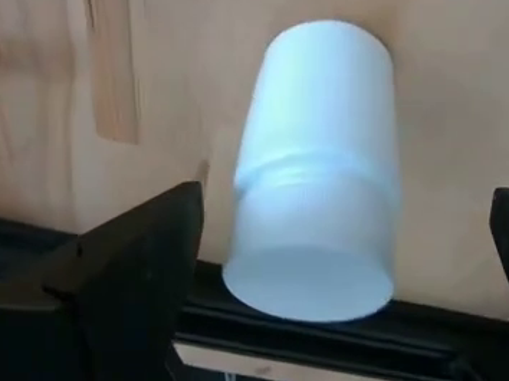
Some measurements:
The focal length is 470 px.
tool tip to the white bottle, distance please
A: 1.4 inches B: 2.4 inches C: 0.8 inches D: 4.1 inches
C
